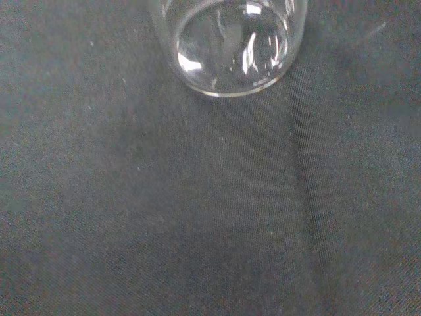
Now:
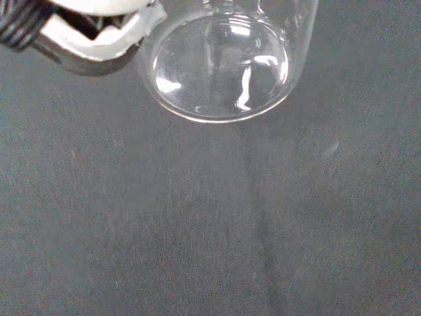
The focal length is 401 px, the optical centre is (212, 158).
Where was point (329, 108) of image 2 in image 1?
out of view
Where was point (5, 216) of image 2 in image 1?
[28, 109]
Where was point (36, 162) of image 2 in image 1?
[55, 53]
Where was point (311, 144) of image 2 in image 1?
[354, 23]
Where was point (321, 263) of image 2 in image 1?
[356, 151]
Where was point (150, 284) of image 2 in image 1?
[174, 173]
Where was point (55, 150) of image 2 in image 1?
[73, 40]
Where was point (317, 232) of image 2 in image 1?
[354, 119]
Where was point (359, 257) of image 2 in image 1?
[400, 145]
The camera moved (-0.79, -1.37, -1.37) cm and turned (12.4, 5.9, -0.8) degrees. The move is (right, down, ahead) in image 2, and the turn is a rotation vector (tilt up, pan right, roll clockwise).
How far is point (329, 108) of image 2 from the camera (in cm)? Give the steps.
Same point in image 1: out of view, so can't triangulate
Estimated depth ≈ 26.3 cm
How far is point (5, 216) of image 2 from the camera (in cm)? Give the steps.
Same point in image 1: (28, 109)
Lens distortion: small
Corrected for the turn = (28, 109) rotated by (-12.4, -5.9, 0.8) degrees = (-24, 193)
Parallax in x = -24 - 5 = -29 px
Pixels from centre = -24 - 212 = -236 px
Depth = (focal length * move right - pixels from centre * move ahead) / parallax = (401 * (-0.79) - (-236) * (-1.37)) / (-29) = (-316.79 - 323.32) / (-29) = -640.11 / (-29) = 22.1 cm
